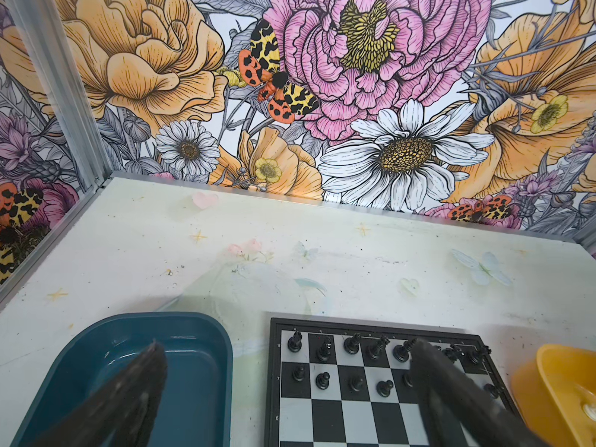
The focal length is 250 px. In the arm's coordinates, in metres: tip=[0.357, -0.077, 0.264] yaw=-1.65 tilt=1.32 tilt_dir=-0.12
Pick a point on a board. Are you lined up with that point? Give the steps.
Board: at (329, 418)
Where the gripper would land, going straight down: below the picture
Gap right in the picture ≈ 0.006 m
Gap up in the picture ≈ -0.022 m, after correcting for the viewing angle (in raw pixels, the point is above the landing spot)
Picture right, in the arm's axes = (cos(yaw), sin(yaw)) = (cos(-1.65), sin(-1.65)) = (-0.079, -0.997)
Picture up, in the arm's axes = (-sin(yaw), cos(yaw)) = (0.997, -0.079)
Move = gap right × picture right + gap up × picture up = 0.006 × (-0.079, -0.997) + (-0.022) × (0.997, -0.079) = (-0.022, -0.004) m
New position = tip + move = (0.357, -0.077) + (-0.022, -0.004) = (0.335, -0.081) m
Distance to move = √((-0.022)² + (-0.004)²) = 0.022 m
Lined up (within 0.02 m)? 0.022 ≥ 0.02, so no
